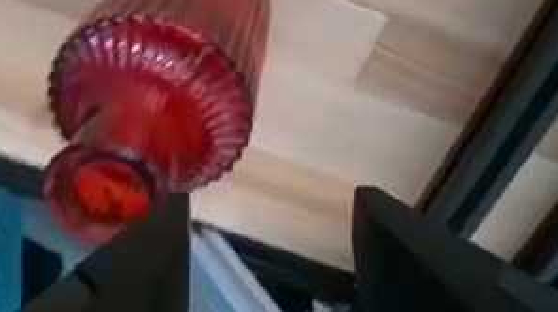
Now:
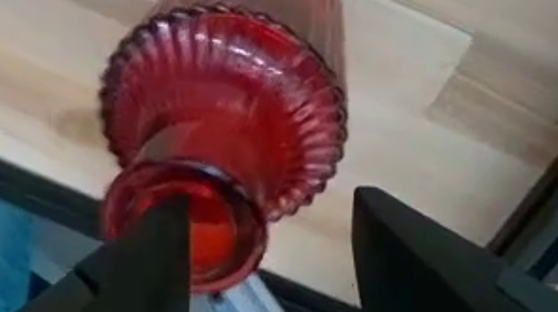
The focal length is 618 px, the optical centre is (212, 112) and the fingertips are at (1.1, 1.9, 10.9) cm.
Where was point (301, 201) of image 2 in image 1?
[217, 170]
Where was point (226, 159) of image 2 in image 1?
[141, 142]
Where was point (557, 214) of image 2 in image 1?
[471, 166]
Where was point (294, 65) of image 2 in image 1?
[197, 61]
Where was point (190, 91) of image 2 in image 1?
[114, 87]
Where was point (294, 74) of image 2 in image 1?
[198, 69]
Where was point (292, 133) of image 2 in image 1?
[199, 116]
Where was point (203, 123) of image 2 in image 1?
[122, 113]
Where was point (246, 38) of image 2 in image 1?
[158, 41]
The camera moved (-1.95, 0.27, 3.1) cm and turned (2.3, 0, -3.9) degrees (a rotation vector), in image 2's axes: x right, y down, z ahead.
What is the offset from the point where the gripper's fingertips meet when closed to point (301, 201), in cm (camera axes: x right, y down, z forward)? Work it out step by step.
Same point in image 1: (217, 170)
Lens distortion: small
With the camera's turn undone = (217, 170) rotated by (-2.3, 0, 3.9) degrees = (212, 195)
Disparity in x = 212 − 301 = -89 px
Pixels from centre = 212 − 212 = 0 px
Depth = (focal length × move right − pixels from centre × move ahead) ÷ disparity = (618 × (-1.95) − 0 × 3.1) ÷ (-89) = (-1205.1 − 0) ÷ (-89) = -1205.1 ÷ (-89) = 13.5 cm
Right of the camera = (x − centre x) × depth ÷ focal length = (301 − 212) × 13.5 ÷ 618 = 1.9 cm
Down from the camera = (y − centre y) × depth ÷ focal length = (201 − 112) × 13.5 ÷ 618 = 1.9 cm
Offset = (right, down, depth) − fingertips = (1.9, 1.9, 13.5) − (1.1, 1.9, 10.9) = (0.8, 0.0, 2.6) cm
Between the fingers? no
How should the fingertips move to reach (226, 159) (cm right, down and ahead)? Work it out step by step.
Same point in image 1: (141, 142)
Lens distortion: small
With the camera's turn undone = (141, 142) rotated by (-2.3, 0, 3.9) degrees = (138, 162)
Disparity in x = 138 − 226 = -88 px
Pixels from centre = 138 − 212 = -74 px
Depth = (focal length × move right − pixels from centre × move ahead) ÷ disparity = (618 × (-1.95) − (-74) × 3.1) ÷ (-88) = (-1205.1 − (-229.4)) ÷ (-88) = -975.7 ÷ (-88) = 11.1 cm
Right of the camera = (x − centre x) × depth ÷ focal length = (226 − 212) × 11.1 ÷ 618 = 0.3 cm
Down from the camera = (y − centre y) × depth ÷ focal length = (159 − 112) × 11.1 ÷ 618 = 0.8 cm
Offset = (right, down, depth) − fingertips = (0.3, 0.8, 11.1) − (1.1, 1.9, 10.9) = (-0.8, -1.1, 0.2) cm
Between the fingers? maybe
